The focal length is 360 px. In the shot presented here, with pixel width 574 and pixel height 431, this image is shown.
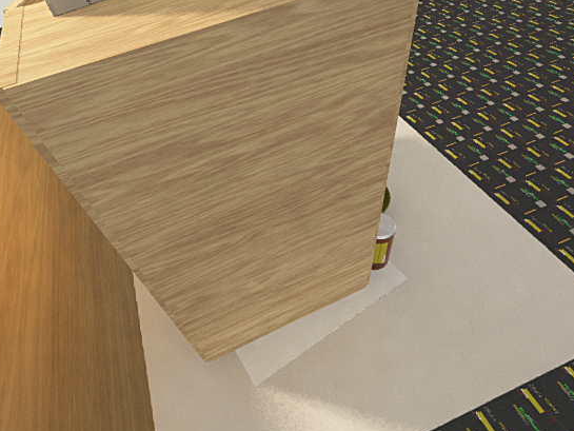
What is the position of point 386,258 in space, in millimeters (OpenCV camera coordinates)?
(204, 89, 762)

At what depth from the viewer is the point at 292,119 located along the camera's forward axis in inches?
14.69

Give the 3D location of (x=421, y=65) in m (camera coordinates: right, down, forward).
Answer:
(0.942, -1.045, 2.568)

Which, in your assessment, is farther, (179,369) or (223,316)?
(179,369)

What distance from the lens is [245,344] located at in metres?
0.71

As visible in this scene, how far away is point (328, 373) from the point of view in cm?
66.7

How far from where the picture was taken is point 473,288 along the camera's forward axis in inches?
29.51

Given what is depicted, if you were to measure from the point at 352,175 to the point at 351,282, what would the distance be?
304 mm

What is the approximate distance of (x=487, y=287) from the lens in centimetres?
74.9

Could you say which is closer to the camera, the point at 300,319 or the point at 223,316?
the point at 223,316

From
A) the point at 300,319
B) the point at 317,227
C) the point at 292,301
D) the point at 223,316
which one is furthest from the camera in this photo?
the point at 300,319

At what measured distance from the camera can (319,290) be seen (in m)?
0.68

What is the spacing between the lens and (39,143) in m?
0.28

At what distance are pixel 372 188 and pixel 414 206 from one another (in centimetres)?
41.5

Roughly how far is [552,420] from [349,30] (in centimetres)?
142.6

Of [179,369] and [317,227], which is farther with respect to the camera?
[179,369]

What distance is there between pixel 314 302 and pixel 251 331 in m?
0.13

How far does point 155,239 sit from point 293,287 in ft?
0.95

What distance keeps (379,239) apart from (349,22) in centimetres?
45.0

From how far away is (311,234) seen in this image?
53.8cm

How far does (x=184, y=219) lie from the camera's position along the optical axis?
0.40 m

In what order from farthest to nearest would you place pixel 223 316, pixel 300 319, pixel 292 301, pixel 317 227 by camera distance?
pixel 300 319 → pixel 292 301 → pixel 223 316 → pixel 317 227

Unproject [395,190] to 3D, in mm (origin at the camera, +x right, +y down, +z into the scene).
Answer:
(274, -64, 931)
